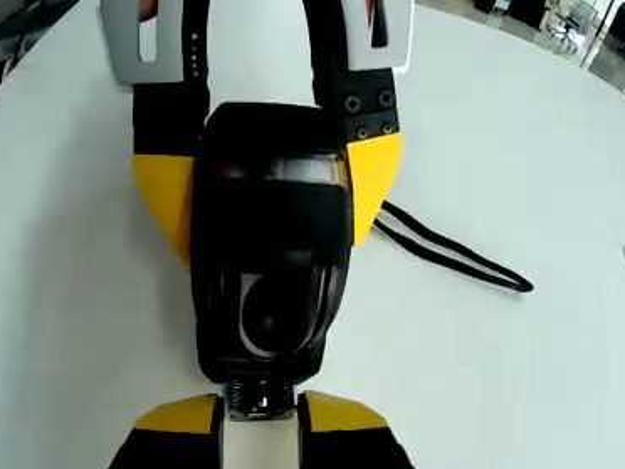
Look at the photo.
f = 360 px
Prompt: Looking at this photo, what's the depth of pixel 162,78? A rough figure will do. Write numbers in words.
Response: nine centimetres

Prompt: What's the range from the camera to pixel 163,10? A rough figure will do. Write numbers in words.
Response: eight centimetres

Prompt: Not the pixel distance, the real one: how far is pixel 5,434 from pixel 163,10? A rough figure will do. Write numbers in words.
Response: seventeen centimetres

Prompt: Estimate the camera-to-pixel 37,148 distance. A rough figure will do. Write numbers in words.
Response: eighteen centimetres

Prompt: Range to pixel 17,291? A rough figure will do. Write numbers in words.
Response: thirteen centimetres

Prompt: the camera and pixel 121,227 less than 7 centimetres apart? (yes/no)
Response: no

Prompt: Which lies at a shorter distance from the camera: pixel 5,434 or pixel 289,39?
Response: pixel 5,434

